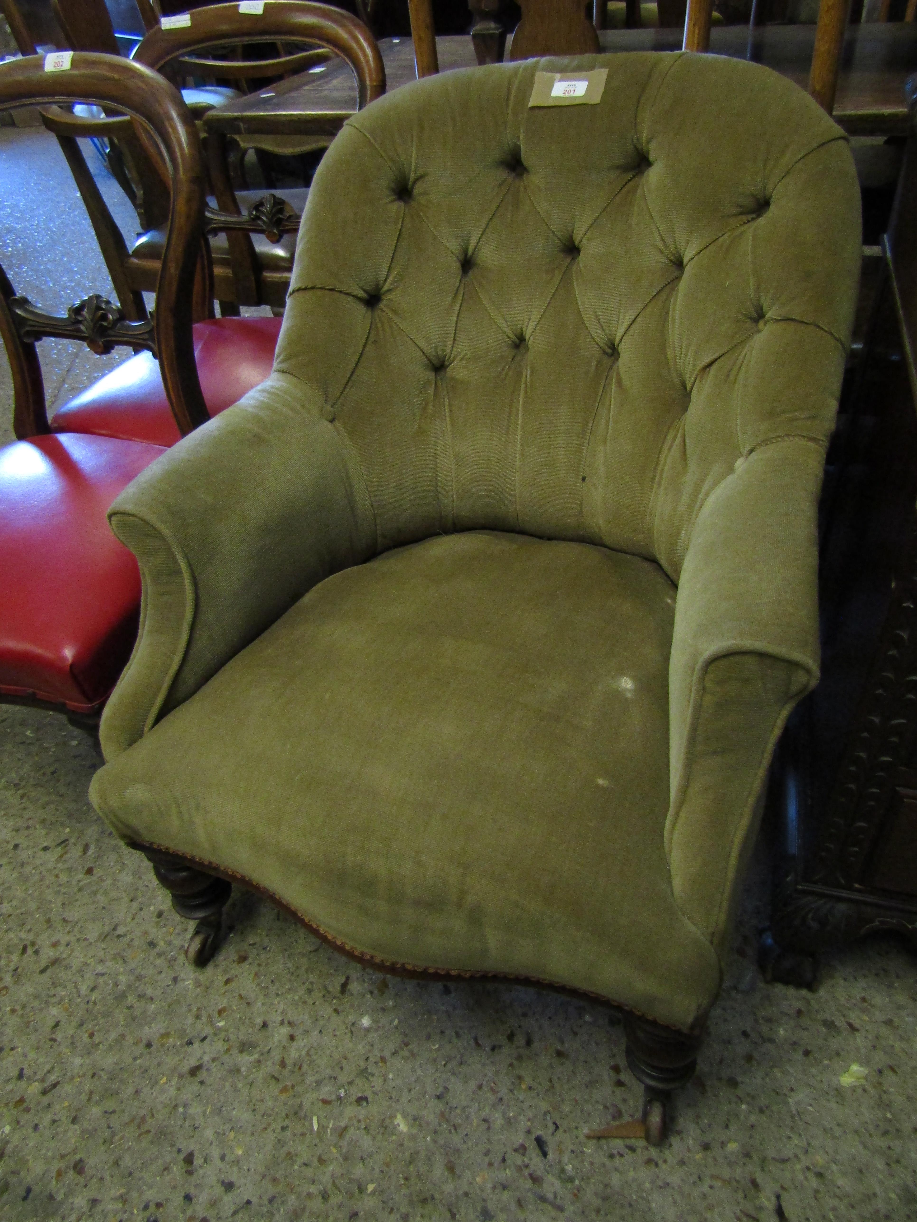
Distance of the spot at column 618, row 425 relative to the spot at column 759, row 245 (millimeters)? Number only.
244

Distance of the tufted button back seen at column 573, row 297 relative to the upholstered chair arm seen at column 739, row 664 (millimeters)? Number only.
570

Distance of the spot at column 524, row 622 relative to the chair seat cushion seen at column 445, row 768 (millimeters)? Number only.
217

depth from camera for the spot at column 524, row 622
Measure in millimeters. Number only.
1145

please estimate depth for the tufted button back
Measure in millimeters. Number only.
1251

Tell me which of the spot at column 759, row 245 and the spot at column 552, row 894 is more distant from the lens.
spot at column 759, row 245

